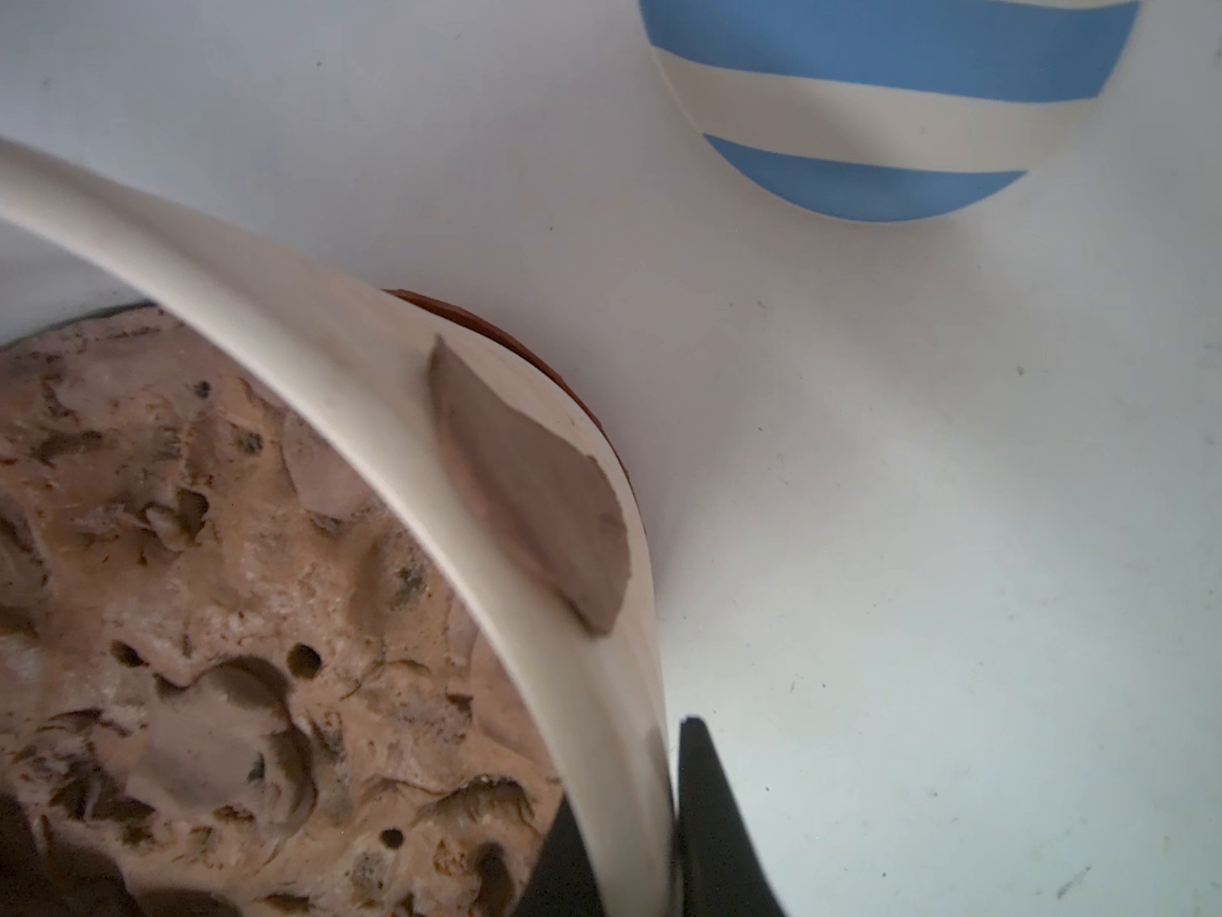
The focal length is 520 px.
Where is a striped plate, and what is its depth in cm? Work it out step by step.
Pixel: (882, 109)
Edge pixels: (685, 111), (1087, 111)
Size in pixels = 1087 − 685 = 402 px
True size ≈ 16.3 cm
Depth = focal length × true size ÷ size in pixels = 520 × 16.3 ÷ 402 = 21.1 cm
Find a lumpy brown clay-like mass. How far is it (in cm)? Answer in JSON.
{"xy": [221, 720], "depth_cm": 11.4}
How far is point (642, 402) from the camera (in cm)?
22.7
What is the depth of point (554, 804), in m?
0.12
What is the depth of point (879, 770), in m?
0.25
